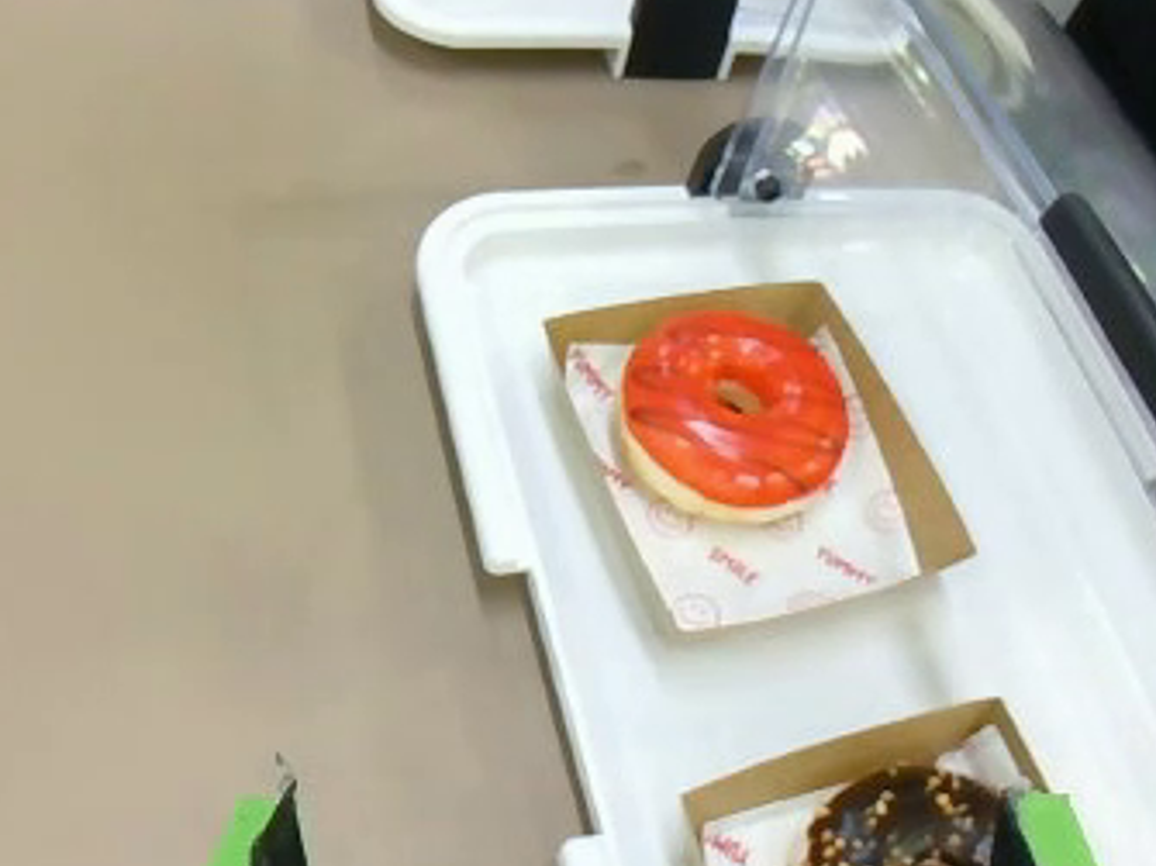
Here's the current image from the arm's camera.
the red-glazed donut at (x=733, y=405) distance from lens ... 476 mm.
the red-glazed donut at (x=733, y=405) est. width ... 89 mm.
the chocolate donut at (x=902, y=826) depth ... 390 mm.
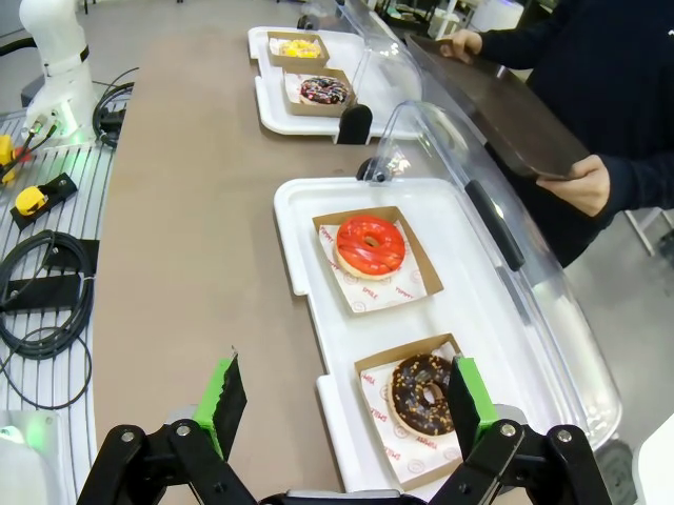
the chocolate donut at (x=422, y=372) distance from lens ... 390 mm.
the red-glazed donut at (x=369, y=244) depth ... 493 mm.
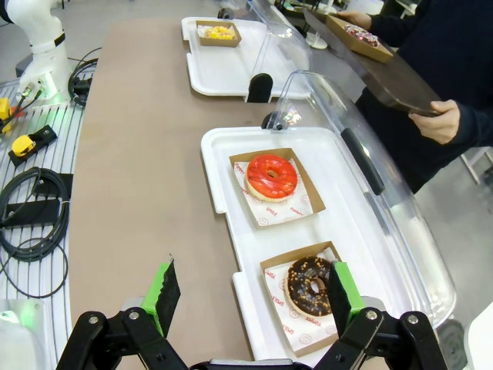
the chocolate donut at (x=310, y=270) distance from lens ... 391 mm.
the red-glazed donut at (x=271, y=175) depth ... 477 mm.
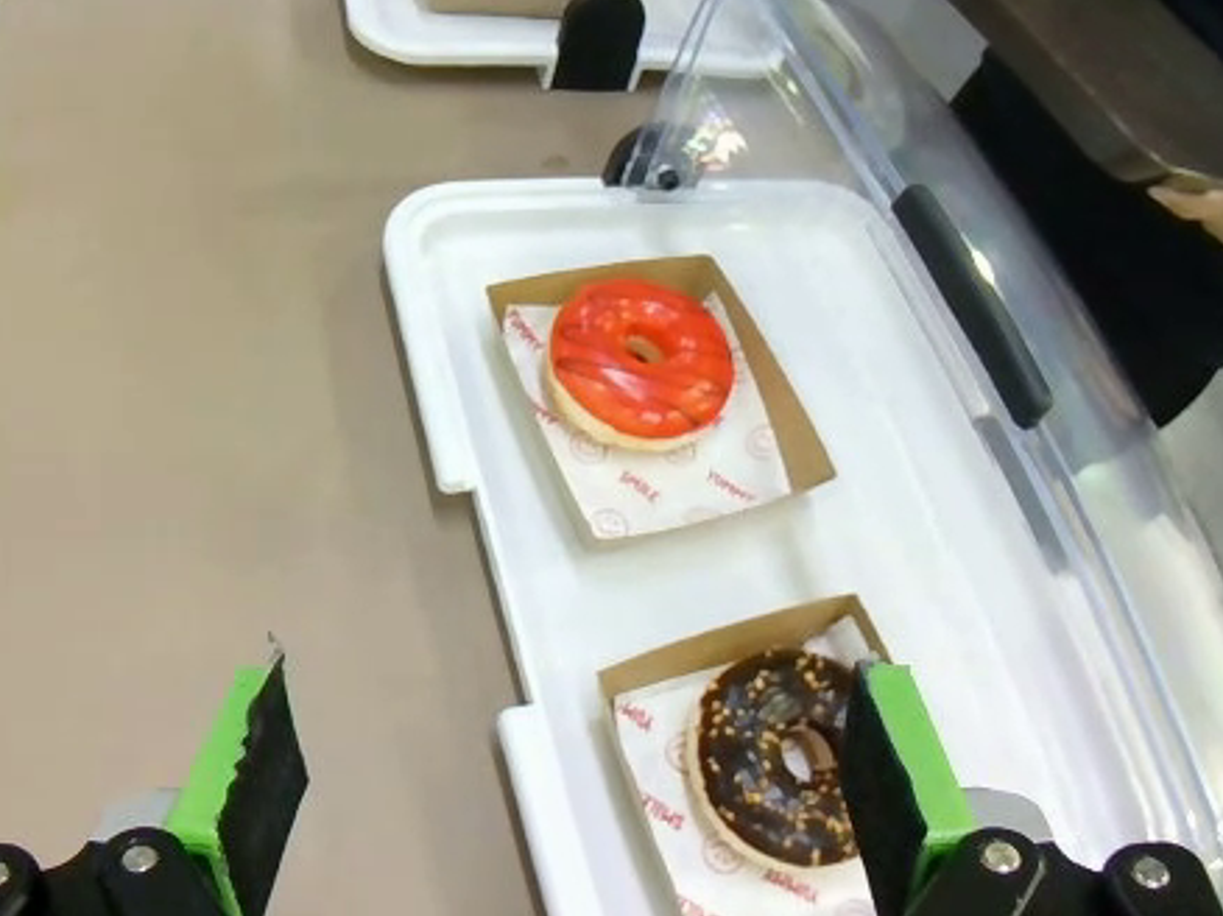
the red-glazed donut at (x=638, y=350) distance from lens ... 478 mm.
the chocolate donut at (x=766, y=705) depth ... 388 mm.
